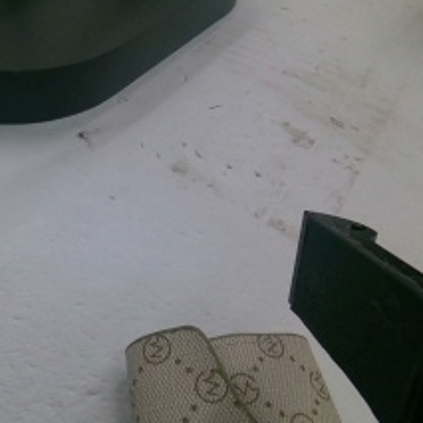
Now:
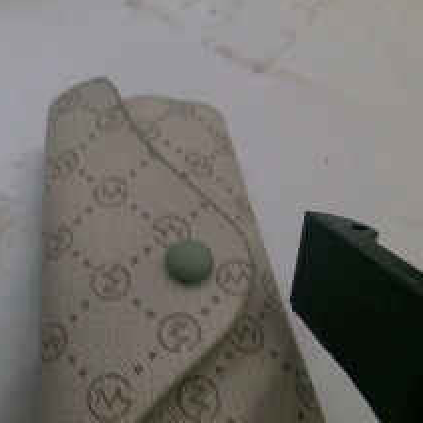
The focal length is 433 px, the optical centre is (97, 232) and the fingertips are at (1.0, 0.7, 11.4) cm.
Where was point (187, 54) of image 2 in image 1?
[242, 231]
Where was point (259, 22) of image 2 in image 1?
[304, 186]
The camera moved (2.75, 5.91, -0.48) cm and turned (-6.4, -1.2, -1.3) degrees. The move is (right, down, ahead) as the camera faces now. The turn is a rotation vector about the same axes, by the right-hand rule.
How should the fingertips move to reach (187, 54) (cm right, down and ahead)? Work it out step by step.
Match in image 1: (242, 231)
Lens distortion: small
Without the rotation = (242, 231) rotated by (6.4, 1.2, 1.3) degrees = (254, 186)
Parallax in y = 186 − 54 = 132 px
Pixels from centre = 186 − 232 = -46 px
Depth = (focal length × move down − pixels from centre × move ahead) ÷ parallax = (433 × 5.91 − (-46) × (-0.48)) ÷ 132 = (2559.03 − 22.08) ÷ 132 = 2536.95 ÷ 132 = 19.2 cm
Right of the camera = (x − centre x) × depth ÷ focal length = (187 − 97) × 19.2 ÷ 433 = 4.0 cm
Down from the camera = (y − centre y) × depth ÷ focal length = (54 − 232) × 19.2 ÷ 433 = -7.9 cm
Offset = (right, down, depth) − fingertips = (4.0, -7.9, 19.2) − (1.0, 0.7, 11.4) = (3.0, -8.6, 7.8) cm
Between the fingers? no
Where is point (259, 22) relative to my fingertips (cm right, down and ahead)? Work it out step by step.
Match in image 1: (304, 186)
Lens distortion: small
Without the rotation = (304, 186) rotated by (6.4, 1.2, 1.3) degrees = (321, 141)
Parallax in y = 141 − 22 = 119 px
Pixels from centre = 141 − 232 = -91 px
Depth = (focal length × move down − pixels from centre × move ahead) ÷ parallax = (433 × 5.91 − (-91) × (-0.48)) ÷ 119 = (2559.03 − 43.68) ÷ 119 = 2515.35 ÷ 119 = 21.1 cm
Right of the camera = (x − centre x) × depth ÷ focal length = (259 − 97) × 21.1 ÷ 433 = 7.9 cm
Down from the camera = (y − centre y) × depth ÷ focal length = (22 − 232) × 21.1 ÷ 433 = -10.2 cm
Offset = (right, down, depth) − fingertips = (7.9, -10.2, 21.1) − (1.0, 0.7, 11.4) = (6.9, -10.9, 9.7) cm
Between the fingers? no
